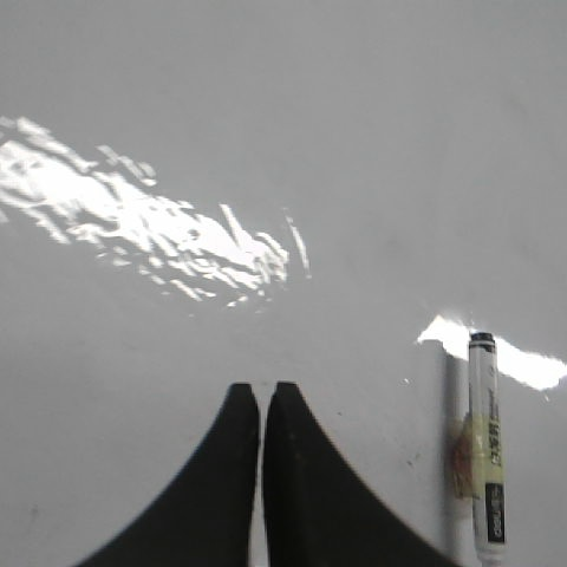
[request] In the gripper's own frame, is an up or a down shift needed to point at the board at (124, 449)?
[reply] down
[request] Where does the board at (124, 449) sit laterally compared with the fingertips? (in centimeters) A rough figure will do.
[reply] left: 5
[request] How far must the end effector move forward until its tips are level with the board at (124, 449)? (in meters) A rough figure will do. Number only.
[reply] 0.09
